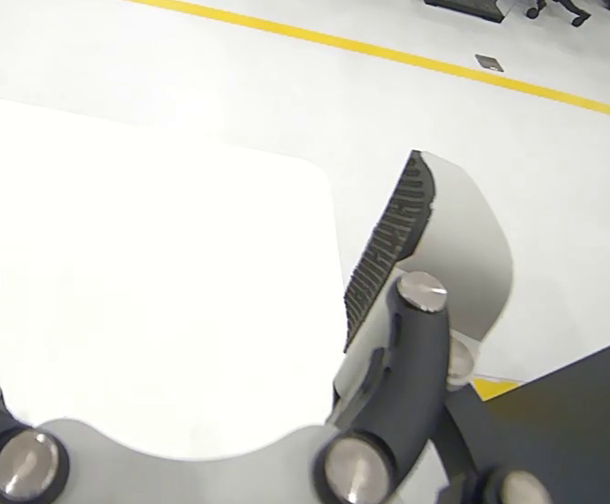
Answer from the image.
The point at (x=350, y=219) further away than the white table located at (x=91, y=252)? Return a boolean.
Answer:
True
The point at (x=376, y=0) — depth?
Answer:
Approximately 226.1 cm
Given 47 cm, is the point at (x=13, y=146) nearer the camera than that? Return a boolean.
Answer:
True
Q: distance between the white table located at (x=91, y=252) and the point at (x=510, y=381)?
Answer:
Approximately 120.3 cm
